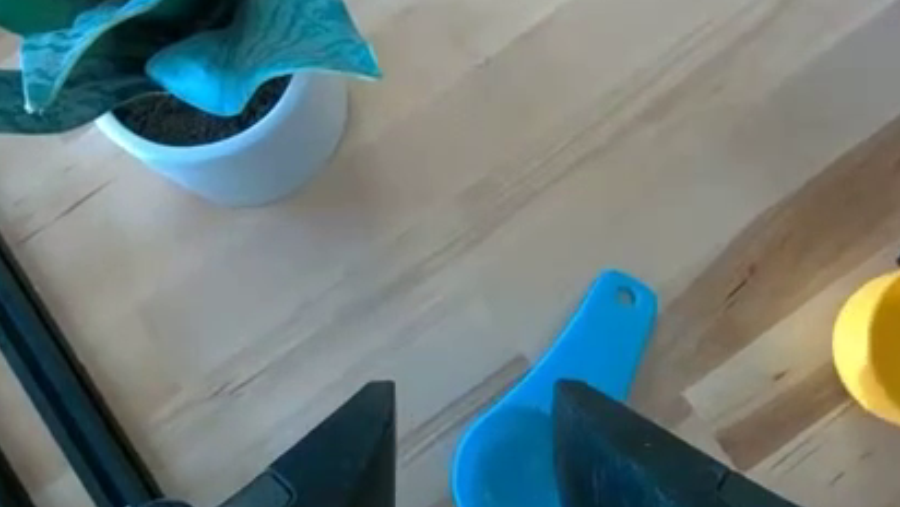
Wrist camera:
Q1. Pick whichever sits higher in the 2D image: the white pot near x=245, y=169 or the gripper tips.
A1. the white pot near x=245, y=169

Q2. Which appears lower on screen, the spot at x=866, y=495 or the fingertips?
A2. the spot at x=866, y=495

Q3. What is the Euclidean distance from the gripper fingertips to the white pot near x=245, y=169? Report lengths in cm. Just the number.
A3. 20.9

